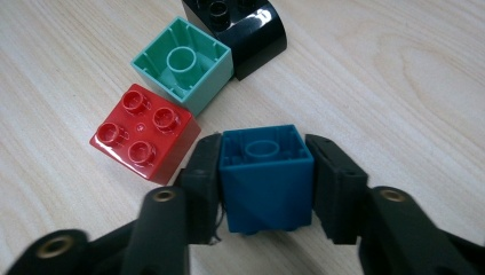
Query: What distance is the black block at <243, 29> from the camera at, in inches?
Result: 4.6 inches.
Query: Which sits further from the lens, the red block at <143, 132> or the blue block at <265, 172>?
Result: The red block.
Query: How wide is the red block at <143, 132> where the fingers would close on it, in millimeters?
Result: 35 millimeters.
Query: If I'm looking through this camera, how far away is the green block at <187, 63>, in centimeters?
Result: 11.4 centimeters.
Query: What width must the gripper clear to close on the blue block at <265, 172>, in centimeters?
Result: 2.9 centimeters.
